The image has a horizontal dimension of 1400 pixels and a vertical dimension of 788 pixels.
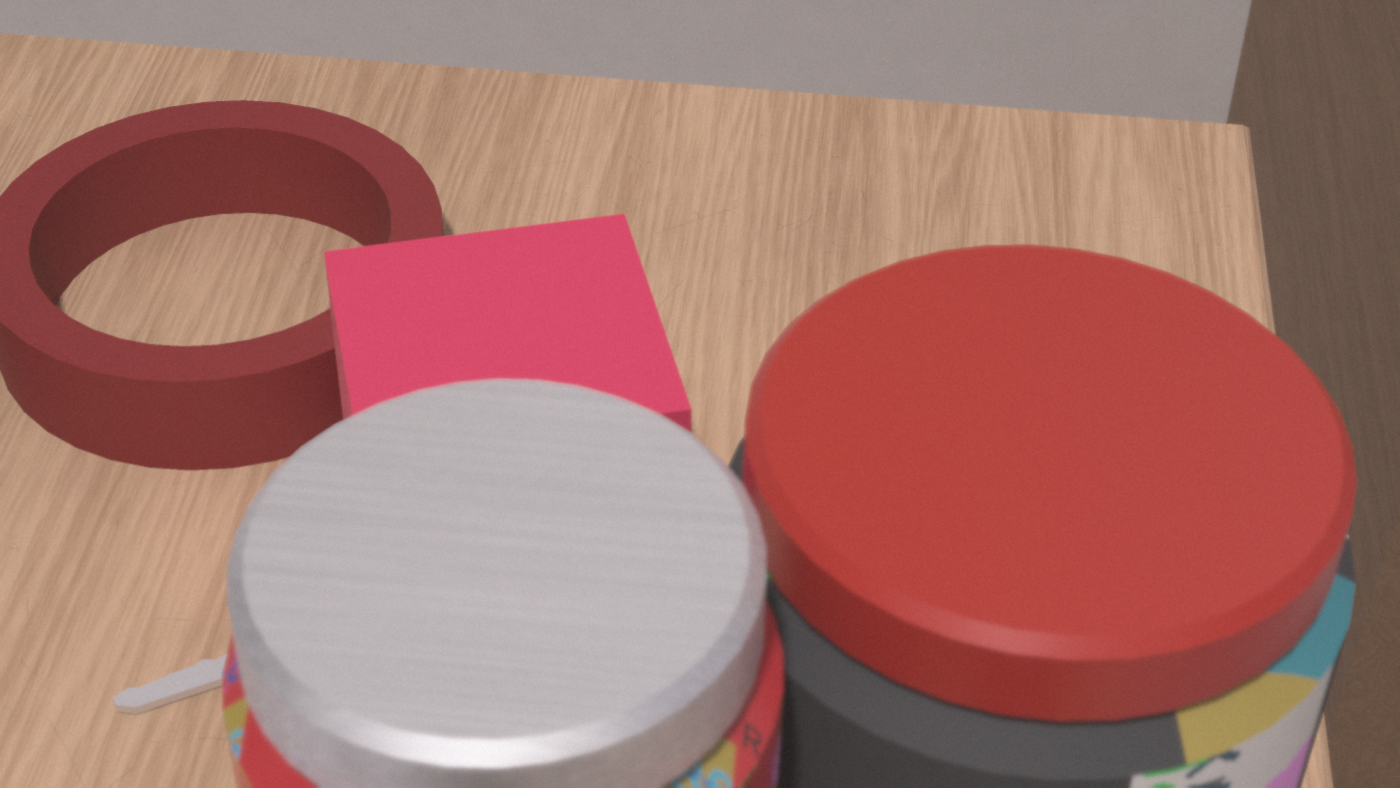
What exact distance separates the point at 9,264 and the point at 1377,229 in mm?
1142

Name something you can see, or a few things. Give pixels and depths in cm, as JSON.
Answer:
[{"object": "jar", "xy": [1047, 530], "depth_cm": 28.4}]

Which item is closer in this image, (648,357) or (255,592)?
(255,592)

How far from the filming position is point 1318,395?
30.4 cm

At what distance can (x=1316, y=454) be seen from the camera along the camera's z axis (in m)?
0.296

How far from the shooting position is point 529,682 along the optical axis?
0.244 metres

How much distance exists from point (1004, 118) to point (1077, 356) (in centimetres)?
26.6

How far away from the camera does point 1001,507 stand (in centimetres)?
28.7

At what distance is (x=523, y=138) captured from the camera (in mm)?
557

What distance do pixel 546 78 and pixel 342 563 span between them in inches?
13.15

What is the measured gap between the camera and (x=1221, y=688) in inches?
11.07

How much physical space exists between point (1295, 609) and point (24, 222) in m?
0.307

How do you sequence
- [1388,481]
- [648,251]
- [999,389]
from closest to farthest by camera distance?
[999,389], [648,251], [1388,481]

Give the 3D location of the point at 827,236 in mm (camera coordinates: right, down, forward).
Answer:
(29, -36, 530)

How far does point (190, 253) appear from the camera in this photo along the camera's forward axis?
0.521m

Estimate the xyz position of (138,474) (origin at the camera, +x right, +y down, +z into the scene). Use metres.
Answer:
(-0.114, 0.016, 0.466)

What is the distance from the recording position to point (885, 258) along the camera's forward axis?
524 mm

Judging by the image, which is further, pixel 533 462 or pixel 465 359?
pixel 465 359
